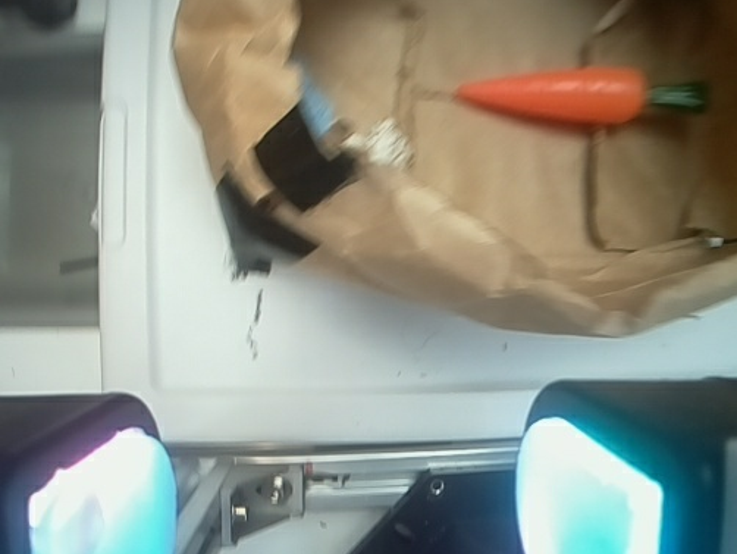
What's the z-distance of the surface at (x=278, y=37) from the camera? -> 16.1 centimeters
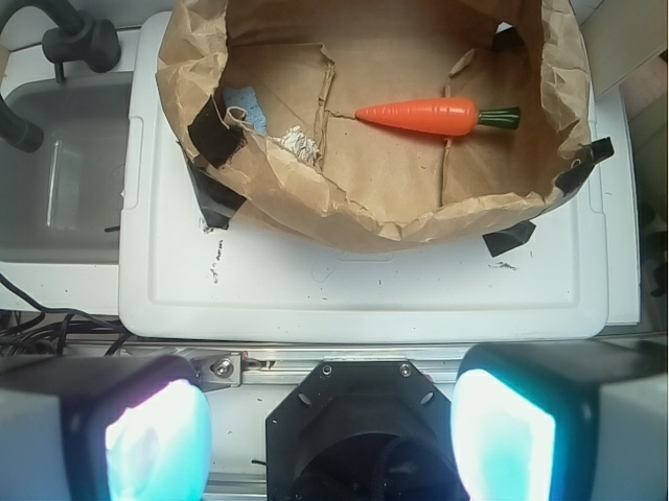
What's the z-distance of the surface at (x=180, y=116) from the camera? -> 17.9 centimeters
